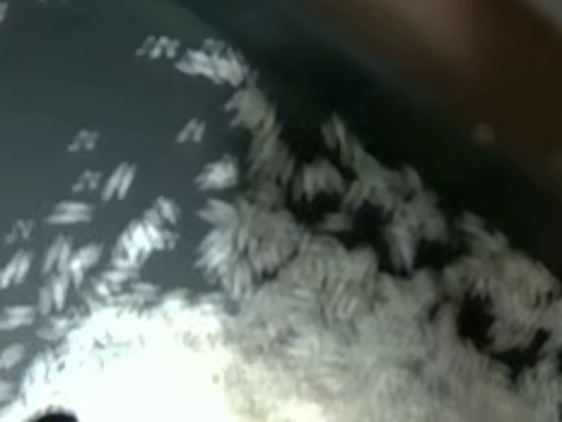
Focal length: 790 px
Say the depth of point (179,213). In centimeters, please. 19.9 centimeters.
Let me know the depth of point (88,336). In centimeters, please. 19.9 centimeters.
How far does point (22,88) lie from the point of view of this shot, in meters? 0.200 meters.
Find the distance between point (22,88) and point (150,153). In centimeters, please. 3.4 centimeters.
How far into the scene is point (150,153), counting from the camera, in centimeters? 20.0 centimeters.
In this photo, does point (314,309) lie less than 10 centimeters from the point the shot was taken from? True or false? False.
